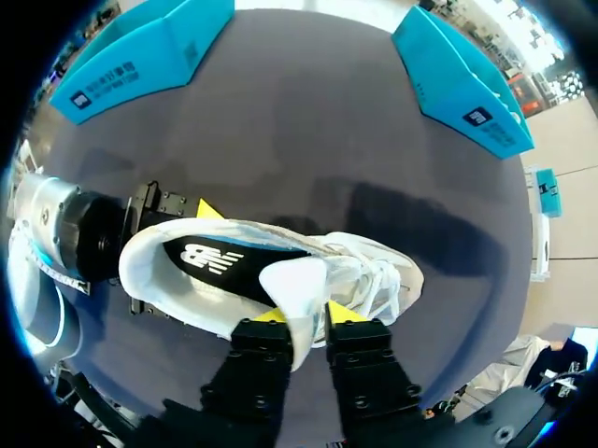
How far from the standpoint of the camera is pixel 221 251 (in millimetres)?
160

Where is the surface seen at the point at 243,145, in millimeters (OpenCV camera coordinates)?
(-84, -104, 215)

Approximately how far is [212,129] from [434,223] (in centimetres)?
34.4

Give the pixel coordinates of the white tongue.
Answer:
[291, 288]

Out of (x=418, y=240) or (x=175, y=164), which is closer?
(x=175, y=164)

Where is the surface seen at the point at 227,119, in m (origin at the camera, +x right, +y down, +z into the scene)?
(-0.111, -0.144, 0.212)

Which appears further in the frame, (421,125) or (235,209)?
(421,125)

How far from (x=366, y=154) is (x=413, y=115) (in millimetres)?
148

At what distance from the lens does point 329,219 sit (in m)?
0.231

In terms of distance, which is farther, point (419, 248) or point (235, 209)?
point (419, 248)

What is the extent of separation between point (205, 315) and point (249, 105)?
25.3cm

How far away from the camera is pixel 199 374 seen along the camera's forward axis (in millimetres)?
184

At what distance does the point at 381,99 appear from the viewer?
26.0 cm

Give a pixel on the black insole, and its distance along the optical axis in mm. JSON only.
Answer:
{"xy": [220, 262], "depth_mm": 164}

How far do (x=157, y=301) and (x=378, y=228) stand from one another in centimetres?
25.1

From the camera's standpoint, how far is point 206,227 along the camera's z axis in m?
0.124

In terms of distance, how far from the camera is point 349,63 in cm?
25.6

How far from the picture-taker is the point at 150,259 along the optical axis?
11.1 cm

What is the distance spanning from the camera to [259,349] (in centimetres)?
7.5
